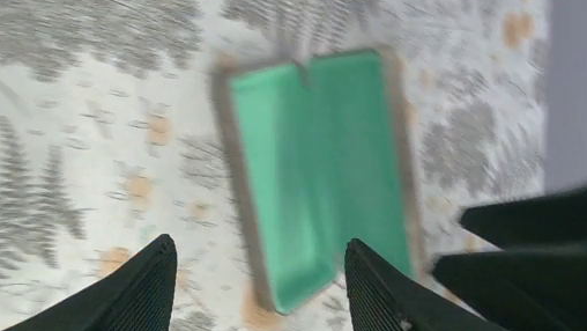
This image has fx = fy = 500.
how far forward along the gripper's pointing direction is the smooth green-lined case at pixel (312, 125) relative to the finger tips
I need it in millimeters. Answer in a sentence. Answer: To be level with the smooth green-lined case at pixel (312, 125), the gripper must still advance 182 mm.
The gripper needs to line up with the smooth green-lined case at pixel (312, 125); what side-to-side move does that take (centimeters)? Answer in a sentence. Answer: In the left-right direction, the smooth green-lined case at pixel (312, 125) is displaced from the claw by 3.3 cm to the right.
